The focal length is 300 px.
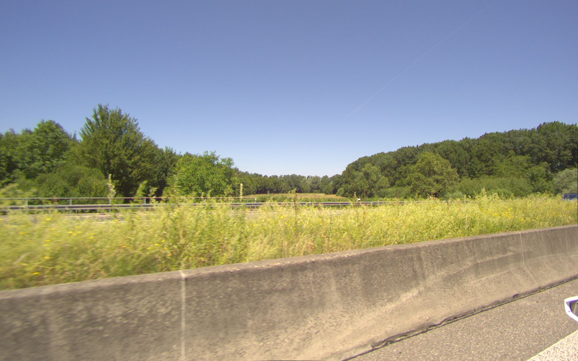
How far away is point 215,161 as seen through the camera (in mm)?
29027

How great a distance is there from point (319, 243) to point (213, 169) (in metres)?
25.4

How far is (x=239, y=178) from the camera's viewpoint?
2783 centimetres

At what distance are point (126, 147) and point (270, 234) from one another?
1420 inches

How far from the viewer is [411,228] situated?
4382 mm

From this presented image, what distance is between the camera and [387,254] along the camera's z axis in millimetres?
3169

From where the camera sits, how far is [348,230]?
412 centimetres

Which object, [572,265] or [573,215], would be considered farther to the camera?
[573,215]

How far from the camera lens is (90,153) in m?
33.3

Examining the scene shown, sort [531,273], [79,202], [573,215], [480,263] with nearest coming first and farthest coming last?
[480,263], [531,273], [573,215], [79,202]

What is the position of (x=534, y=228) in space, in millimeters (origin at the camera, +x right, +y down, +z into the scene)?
(4135, 746, 5035)

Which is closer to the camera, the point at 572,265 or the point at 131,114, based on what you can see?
the point at 572,265

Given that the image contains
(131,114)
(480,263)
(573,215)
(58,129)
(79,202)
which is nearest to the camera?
(480,263)

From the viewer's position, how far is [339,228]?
12.4ft

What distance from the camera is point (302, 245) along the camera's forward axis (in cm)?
313

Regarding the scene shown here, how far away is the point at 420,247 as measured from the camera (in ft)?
11.3

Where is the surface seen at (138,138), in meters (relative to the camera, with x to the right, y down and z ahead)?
(-17.97, -4.99, 34.92)

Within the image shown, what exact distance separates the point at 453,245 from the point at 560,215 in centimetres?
478

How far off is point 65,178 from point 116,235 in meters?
25.0

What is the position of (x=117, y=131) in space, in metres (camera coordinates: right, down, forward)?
(-20.61, -5.87, 35.21)

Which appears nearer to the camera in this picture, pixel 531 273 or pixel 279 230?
pixel 279 230

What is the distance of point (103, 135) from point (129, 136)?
10.6 ft

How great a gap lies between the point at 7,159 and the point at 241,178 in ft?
108
